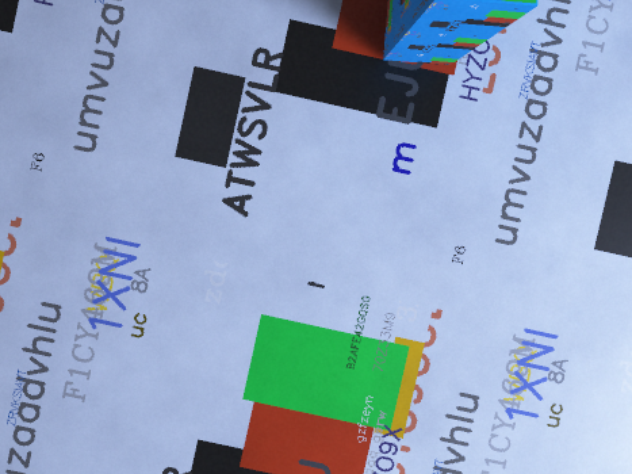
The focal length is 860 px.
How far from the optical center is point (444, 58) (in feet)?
1.580

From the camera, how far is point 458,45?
0.434 metres

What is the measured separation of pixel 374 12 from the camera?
0.501 m

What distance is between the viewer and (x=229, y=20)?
49.7 centimetres

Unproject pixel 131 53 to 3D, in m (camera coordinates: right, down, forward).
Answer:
(-0.107, -0.107, 0.496)

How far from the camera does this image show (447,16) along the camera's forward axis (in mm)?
366

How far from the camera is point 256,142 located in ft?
1.649

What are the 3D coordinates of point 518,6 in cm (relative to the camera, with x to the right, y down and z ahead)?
(7.9, -9.0, 33.6)

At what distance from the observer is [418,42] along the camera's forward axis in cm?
43.5

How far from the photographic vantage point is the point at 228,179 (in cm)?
50.3

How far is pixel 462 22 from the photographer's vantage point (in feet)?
1.232
